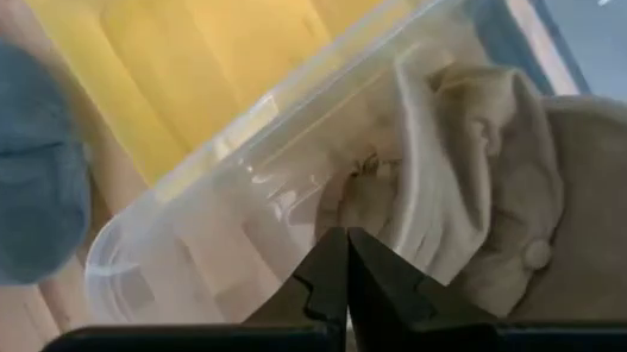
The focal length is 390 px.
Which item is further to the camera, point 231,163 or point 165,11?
point 165,11

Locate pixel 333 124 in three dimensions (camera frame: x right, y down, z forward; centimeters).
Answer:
(1.5, -3.8, 28.5)

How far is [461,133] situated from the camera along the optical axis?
19.9 centimetres

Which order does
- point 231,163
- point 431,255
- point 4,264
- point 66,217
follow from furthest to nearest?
point 66,217 → point 4,264 → point 431,255 → point 231,163

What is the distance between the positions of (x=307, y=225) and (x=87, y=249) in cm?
18.5

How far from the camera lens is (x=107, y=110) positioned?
0.257m

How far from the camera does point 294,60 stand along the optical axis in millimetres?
298

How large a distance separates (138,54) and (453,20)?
247mm

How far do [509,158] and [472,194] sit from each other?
33 mm

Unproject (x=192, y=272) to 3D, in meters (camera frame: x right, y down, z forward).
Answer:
(-0.098, 0.078, 0.309)

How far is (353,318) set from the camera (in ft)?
0.298

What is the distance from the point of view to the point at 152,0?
309mm

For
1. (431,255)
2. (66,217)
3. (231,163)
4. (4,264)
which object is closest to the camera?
(231,163)

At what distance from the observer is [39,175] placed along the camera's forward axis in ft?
1.010

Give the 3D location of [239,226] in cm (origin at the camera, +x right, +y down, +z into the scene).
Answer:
(-5.8, 4.0, 30.5)

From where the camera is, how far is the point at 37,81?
11.61 inches

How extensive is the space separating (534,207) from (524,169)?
2.1 centimetres

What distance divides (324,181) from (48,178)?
22.0cm

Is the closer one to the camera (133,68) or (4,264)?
(4,264)

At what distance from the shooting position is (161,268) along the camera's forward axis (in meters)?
0.311

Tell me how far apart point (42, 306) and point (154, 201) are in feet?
0.833

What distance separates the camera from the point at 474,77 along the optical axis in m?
0.213
